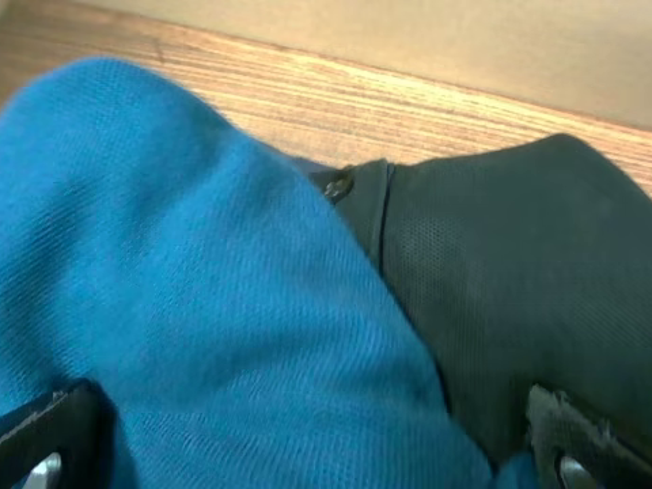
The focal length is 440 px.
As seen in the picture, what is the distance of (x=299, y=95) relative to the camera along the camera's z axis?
27.4 cm

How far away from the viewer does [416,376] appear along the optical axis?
0.302 ft

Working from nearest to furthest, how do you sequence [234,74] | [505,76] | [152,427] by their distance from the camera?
1. [152,427]
2. [505,76]
3. [234,74]

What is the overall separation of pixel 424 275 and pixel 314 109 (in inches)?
7.52

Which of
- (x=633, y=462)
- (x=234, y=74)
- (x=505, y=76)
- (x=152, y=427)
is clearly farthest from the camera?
(x=234, y=74)

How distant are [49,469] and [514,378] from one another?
94 millimetres

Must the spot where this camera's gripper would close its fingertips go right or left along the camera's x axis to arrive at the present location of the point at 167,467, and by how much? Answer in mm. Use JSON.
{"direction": "left", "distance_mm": 27}

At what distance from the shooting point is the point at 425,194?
0.11 m

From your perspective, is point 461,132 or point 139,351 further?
point 461,132

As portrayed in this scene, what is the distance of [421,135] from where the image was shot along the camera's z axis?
25.7 cm

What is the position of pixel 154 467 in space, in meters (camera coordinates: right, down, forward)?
(-0.033, 0.043, 0.083)

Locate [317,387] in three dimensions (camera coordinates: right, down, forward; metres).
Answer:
(-0.002, 0.028, 0.086)

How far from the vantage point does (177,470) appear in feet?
0.27

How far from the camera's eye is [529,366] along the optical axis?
0.311ft

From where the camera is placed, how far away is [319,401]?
3.35 inches

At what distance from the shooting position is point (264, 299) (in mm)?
90

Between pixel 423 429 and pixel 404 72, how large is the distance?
0.23 metres

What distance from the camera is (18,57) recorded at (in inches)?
11.86

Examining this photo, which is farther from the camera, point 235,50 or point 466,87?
point 235,50

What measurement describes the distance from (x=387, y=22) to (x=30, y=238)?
20.9cm

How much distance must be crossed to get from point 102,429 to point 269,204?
2.40 inches

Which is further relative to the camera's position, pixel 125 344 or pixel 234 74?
pixel 234 74

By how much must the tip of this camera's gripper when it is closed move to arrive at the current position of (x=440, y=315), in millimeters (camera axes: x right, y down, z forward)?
(29, -18, 6)

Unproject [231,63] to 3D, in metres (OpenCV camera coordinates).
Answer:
(-0.062, -0.119, 0.287)

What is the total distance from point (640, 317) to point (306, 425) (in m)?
0.07

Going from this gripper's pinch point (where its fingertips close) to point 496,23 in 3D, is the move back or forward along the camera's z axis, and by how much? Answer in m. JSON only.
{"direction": "forward", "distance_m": 0.116}

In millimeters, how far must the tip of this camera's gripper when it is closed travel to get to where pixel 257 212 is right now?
43
